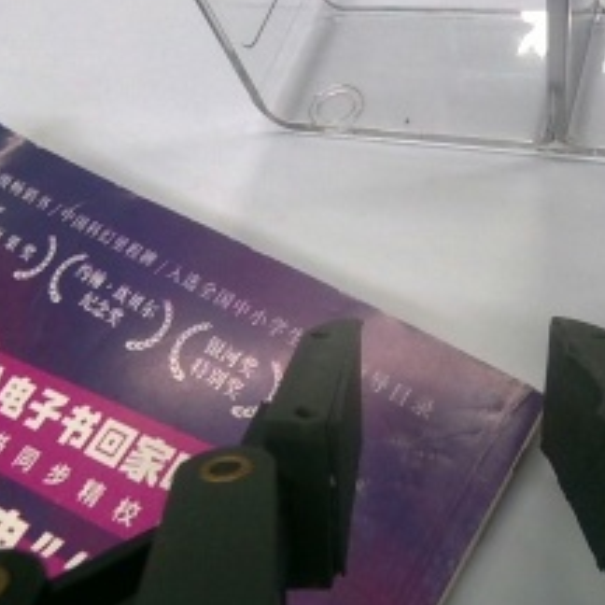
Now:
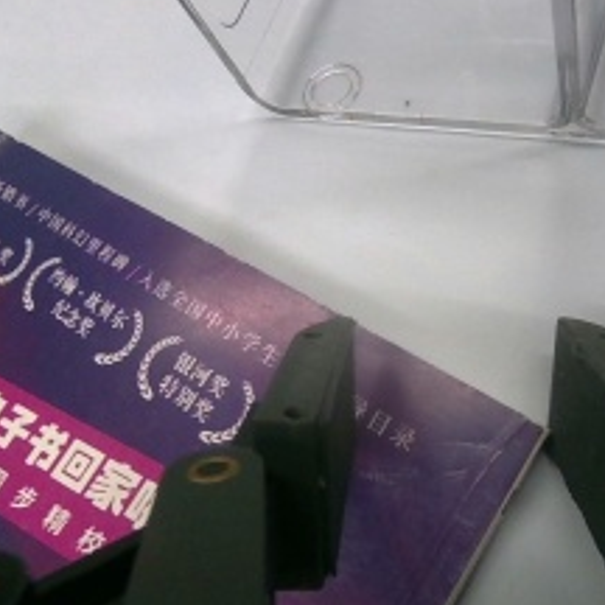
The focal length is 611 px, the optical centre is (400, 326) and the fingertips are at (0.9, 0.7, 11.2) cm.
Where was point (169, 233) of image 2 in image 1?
[195, 232]
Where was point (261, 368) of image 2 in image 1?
[288, 349]
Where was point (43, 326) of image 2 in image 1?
[71, 316]
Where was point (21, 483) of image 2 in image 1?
[53, 461]
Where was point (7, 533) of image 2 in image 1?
[40, 507]
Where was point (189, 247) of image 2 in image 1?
[216, 244]
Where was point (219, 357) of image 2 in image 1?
[248, 340]
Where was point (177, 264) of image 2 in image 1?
[205, 259]
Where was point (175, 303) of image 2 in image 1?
[203, 294]
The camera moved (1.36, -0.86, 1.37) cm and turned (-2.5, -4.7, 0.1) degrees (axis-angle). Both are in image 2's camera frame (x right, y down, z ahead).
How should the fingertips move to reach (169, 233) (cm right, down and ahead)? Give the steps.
Same point in image 1: (195, 232)
Lens distortion: small
Corrected for the turn = (195, 232) rotated by (2.5, 4.7, -0.1) degrees = (248, 207)
Disparity in x = 248 - 169 = 79 px
Pixels from centre = 248 - 400 = -152 px
Depth = (focal length × move right - pixels from centre × move ahead) / disparity = (611 × 1.36 - (-152) × 1.37) / 79 = (830.96 - (-208.24)) / 79 = 1039.2 / 79 = 13.2 cm
Right of the camera = (x - centre x) × depth / focal length = (169 - 400) × 13.2 / 611 = -5.0 cm
Down from the camera = (y - centre y) × depth / focal length = (233 - 326) × 13.2 / 611 = -2.0 cm
Offset = (right, down, depth) - fingertips = (-5.0, -2.0, 13.2) - (0.9, 0.7, 11.2) = (-5.9, -2.7, 2.0) cm
Between the fingers? no
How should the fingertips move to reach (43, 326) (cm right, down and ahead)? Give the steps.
Same point in image 1: (71, 316)
Lens distortion: small
Corrected for the turn = (71, 316) rotated by (2.5, 4.7, -0.1) degrees = (133, 291)
Disparity in x = 133 - 43 = 90 px
Pixels from centre = 133 - 400 = -267 px
Depth = (focal length × move right - pixels from centre × move ahead) / disparity = (611 × 1.36 - (-267) × 1.37) / 90 = (830.96 - (-365.79)) / 90 = 1196.75 / 90 = 13.3 cm
Right of the camera = (x - centre x) × depth / focal length = (43 - 400) × 13.3 / 611 = -7.8 cm
Down from the camera = (y - centre y) × depth / focal length = (326 - 326) × 13.3 / 611 = 0.0 cm
Offset = (right, down, depth) - fingertips = (-7.8, 0.0, 13.3) - (0.9, 0.7, 11.2) = (-8.7, -0.7, 2.1) cm
Between the fingers? no
